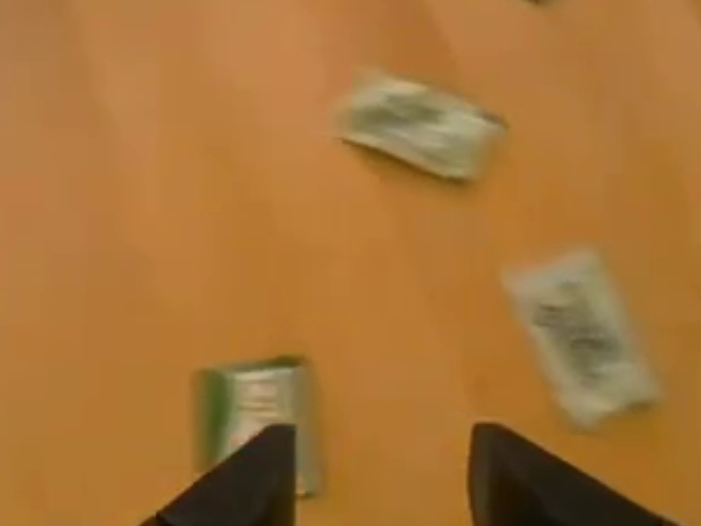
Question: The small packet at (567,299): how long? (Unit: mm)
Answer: 57

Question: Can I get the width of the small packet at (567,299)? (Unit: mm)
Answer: 32

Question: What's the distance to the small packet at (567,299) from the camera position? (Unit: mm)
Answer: 267

